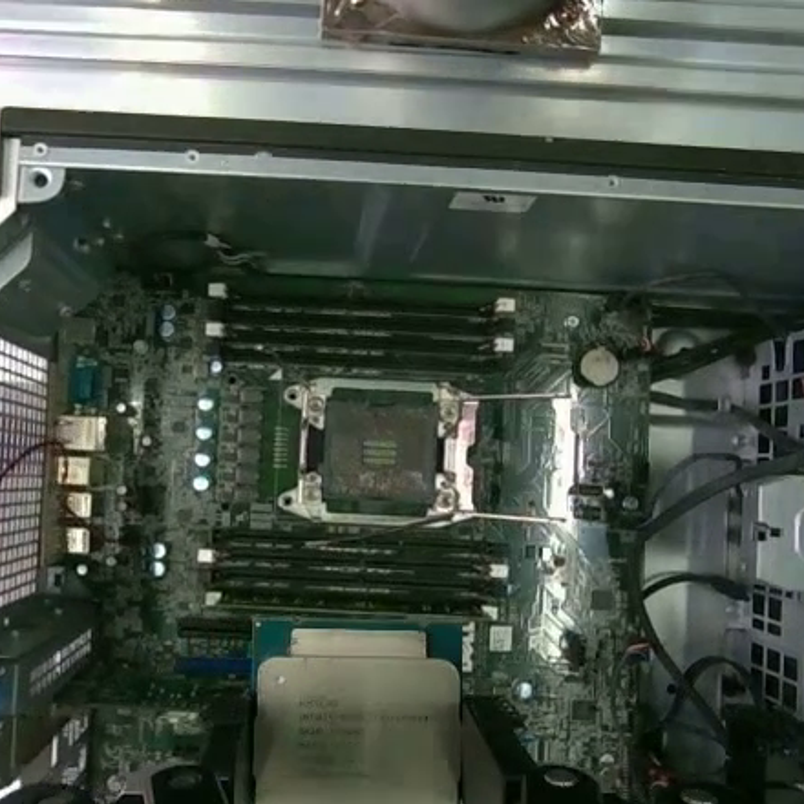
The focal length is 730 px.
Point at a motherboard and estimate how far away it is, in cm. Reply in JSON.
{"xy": [318, 448], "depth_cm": 38.2}
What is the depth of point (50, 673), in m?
0.31
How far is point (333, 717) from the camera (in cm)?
14.7
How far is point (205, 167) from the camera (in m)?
0.24
